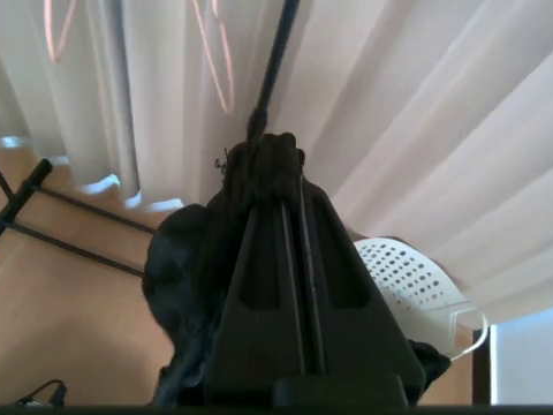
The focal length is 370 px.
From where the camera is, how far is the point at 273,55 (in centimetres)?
53.0

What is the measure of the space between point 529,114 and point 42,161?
5.009 feet

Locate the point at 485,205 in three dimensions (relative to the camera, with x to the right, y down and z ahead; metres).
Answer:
(0.520, -0.004, 0.946)

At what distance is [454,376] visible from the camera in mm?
1387

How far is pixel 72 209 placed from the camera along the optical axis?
1347mm

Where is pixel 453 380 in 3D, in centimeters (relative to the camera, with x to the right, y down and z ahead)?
(64.5, 63.4, 137.6)

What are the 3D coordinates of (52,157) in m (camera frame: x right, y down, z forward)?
(-0.862, -0.193, 1.390)

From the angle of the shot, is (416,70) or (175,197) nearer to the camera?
(416,70)

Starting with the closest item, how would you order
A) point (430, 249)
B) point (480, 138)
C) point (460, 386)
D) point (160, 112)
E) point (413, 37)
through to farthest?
1. point (413, 37)
2. point (480, 138)
3. point (160, 112)
4. point (430, 249)
5. point (460, 386)

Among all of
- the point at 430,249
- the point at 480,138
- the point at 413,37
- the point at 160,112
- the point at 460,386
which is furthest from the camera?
the point at 460,386

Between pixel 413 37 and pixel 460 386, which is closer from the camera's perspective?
pixel 413 37

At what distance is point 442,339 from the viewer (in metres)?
1.145

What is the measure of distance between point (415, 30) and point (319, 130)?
1.204ft

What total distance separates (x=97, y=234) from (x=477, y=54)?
1.255 meters

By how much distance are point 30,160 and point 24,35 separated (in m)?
0.623

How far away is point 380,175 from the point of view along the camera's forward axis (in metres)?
0.992

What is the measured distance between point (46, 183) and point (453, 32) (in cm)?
139.7

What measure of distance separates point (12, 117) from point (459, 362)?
6.193 ft

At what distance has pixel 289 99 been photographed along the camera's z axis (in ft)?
2.712

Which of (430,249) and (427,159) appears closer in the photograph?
(427,159)

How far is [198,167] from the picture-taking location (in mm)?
1107

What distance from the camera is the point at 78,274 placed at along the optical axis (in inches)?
48.89

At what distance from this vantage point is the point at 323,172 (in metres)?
1.045
